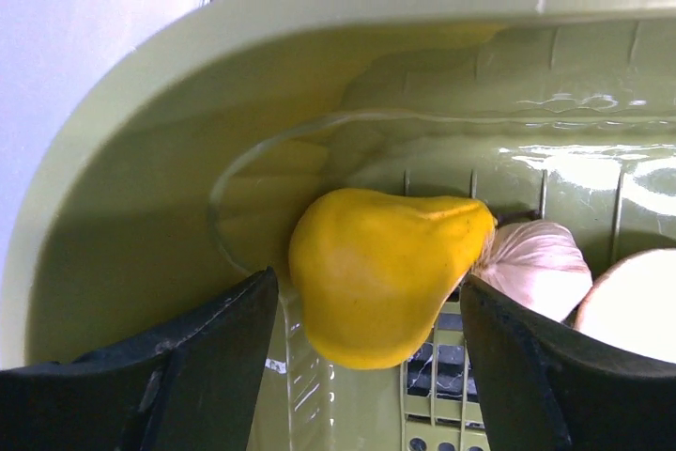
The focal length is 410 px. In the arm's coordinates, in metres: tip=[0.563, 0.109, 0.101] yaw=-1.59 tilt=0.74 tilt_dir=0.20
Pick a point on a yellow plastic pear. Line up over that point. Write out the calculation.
Yellow plastic pear: pixel (386, 249)
Spot straight below the gripper: (366, 280)
Gap right in the picture ≈ 0.008 m
Gap up in the picture ≈ 0.013 m
Picture right, in the arm's axes = (cos(yaw), sin(yaw)) = (cos(-1.59), sin(-1.59)) = (-0.019, -1.000)
Picture up, in the arm's axes = (-sin(yaw), cos(yaw)) = (1.000, -0.019)
Move = gap right × picture right + gap up × picture up = 0.008 × (-0.019, -1.000) + 0.013 × (1.000, -0.019) = (0.013, -0.008) m
Goal = tip + move = (0.563, 0.109) + (0.013, -0.008) = (0.576, 0.101) m
Distance to move = √(0.013² + (-0.008)²) = 0.015 m
Lined up to begin with (within 0.02 m)? 0.015 < 0.02, so yes
